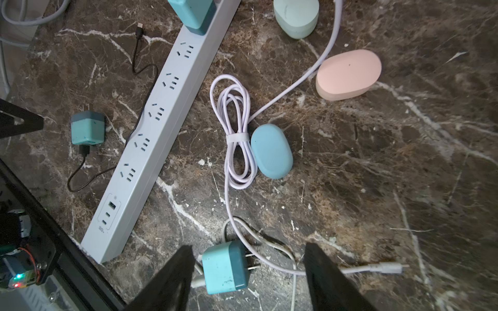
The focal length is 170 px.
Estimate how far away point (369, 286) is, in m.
0.173
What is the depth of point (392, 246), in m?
0.172
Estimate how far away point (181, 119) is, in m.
0.244
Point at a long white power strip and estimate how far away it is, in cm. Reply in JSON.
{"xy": [194, 49], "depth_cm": 22.3}
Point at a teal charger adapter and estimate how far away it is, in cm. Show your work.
Position in the image: (223, 258)
Endpoints: (203, 270), (247, 263)
Apparent size = sqrt((247 - 203)^2 + (270 - 263)^2) = 45 px
Real size: about 4.7 cm
Distance = focal length * real size / apparent size = 170 * 4.7 / 45 = 17.8 cm
